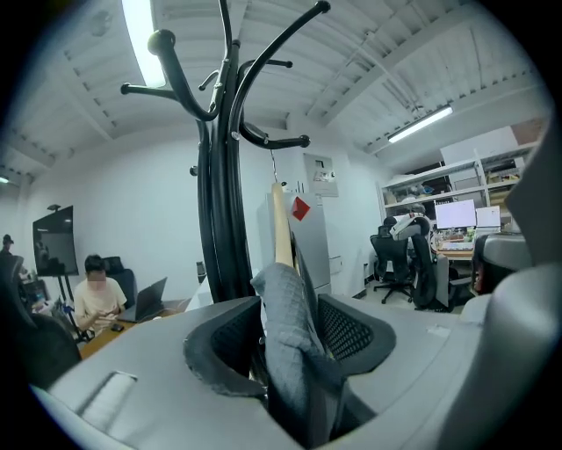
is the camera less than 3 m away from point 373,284 yes
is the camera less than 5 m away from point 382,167 yes
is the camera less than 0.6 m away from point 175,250 no
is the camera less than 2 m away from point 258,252 yes
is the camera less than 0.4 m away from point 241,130 yes
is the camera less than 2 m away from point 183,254 yes
